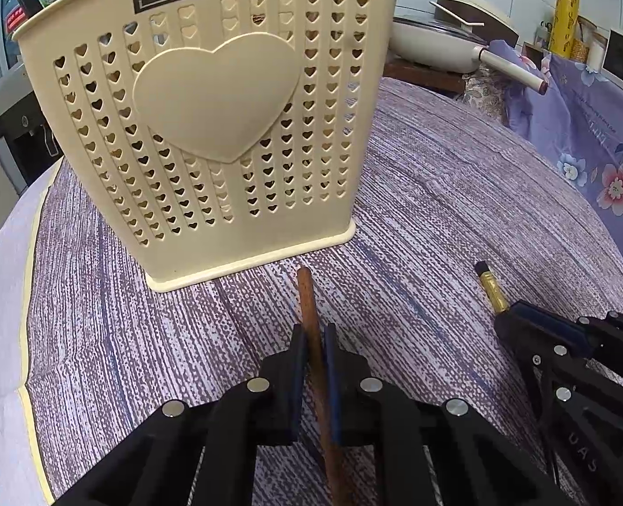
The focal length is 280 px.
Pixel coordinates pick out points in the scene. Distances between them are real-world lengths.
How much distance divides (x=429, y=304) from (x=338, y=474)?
9.7 cm

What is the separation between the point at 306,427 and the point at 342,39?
15.0 centimetres

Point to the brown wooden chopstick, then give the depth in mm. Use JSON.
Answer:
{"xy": [309, 301], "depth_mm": 136}

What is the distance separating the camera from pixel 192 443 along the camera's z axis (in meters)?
0.058

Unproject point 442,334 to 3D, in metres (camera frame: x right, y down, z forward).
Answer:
(0.067, 0.042, 0.127)

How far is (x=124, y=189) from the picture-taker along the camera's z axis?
3.56 inches

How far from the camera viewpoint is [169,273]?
13.8cm

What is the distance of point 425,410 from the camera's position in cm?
6.7

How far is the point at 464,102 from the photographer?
55.0 cm

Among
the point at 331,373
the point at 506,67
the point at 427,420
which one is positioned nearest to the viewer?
the point at 427,420

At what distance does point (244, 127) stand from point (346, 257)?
0.094 meters

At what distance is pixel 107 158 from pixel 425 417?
13.6cm

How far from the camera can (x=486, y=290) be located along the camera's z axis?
5.58 inches

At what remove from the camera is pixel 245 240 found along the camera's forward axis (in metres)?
0.140

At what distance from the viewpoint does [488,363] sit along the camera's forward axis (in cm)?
11.4

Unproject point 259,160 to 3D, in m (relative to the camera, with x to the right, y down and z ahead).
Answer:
(-0.021, -0.037, 0.107)

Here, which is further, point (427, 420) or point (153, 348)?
point (153, 348)

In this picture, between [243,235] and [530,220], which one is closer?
[243,235]
